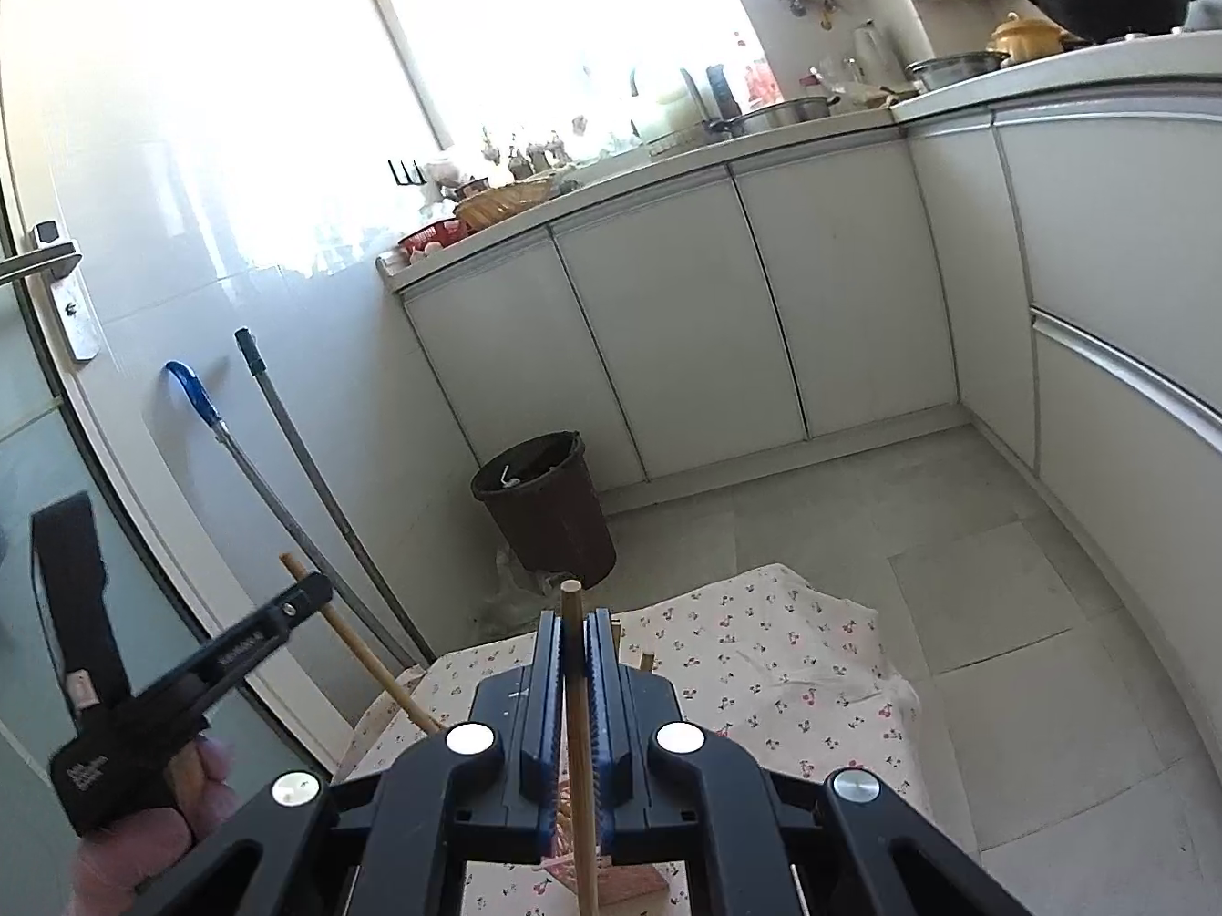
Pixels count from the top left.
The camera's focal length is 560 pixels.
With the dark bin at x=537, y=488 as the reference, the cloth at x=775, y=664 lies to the right in the picture.
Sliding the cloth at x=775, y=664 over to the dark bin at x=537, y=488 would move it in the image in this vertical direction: up.
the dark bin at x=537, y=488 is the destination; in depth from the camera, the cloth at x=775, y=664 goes farther
